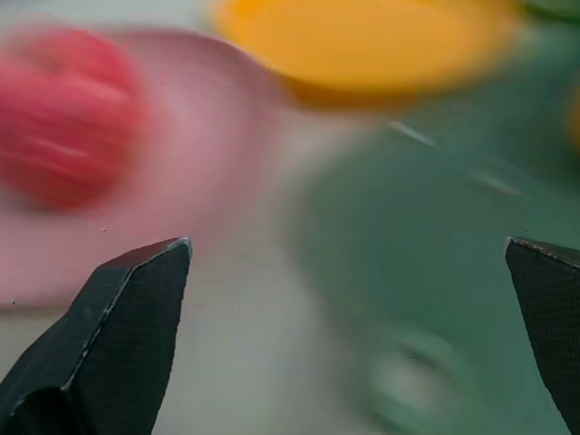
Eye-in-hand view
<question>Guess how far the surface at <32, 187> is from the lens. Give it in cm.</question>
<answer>19.5 cm</answer>
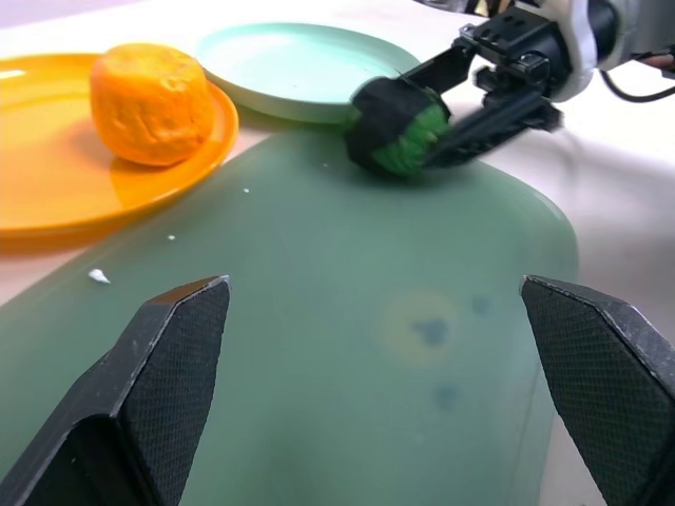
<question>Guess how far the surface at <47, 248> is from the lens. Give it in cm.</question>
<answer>19.7 cm</answer>
